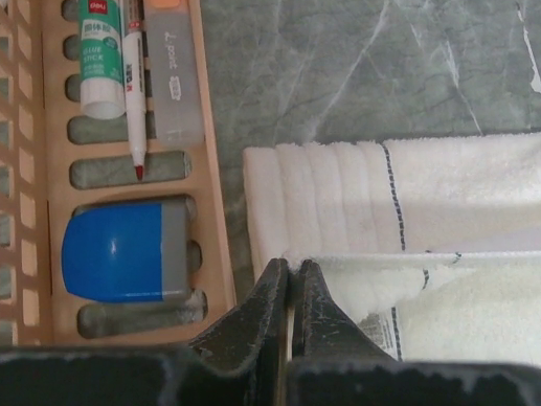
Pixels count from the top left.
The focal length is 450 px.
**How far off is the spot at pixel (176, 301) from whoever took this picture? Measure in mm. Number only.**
203

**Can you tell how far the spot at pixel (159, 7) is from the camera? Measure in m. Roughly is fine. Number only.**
0.25

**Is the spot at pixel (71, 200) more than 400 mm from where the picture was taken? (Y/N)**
N

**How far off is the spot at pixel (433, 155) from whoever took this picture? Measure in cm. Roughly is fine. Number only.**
25

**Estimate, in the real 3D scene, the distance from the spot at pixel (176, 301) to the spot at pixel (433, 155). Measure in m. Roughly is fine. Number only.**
0.16

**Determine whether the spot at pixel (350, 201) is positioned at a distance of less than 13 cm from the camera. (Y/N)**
N

